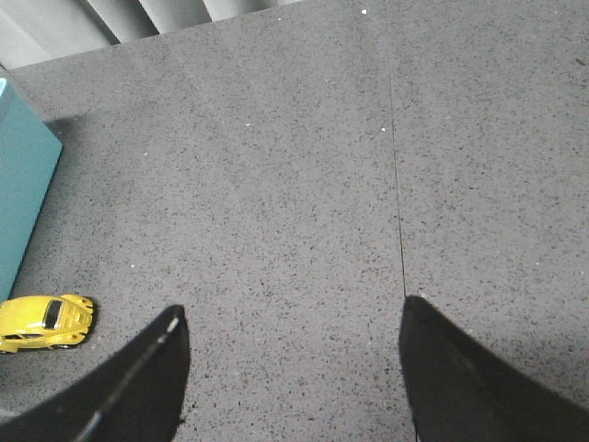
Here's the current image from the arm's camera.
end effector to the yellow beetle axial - 241 mm
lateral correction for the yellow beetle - Left
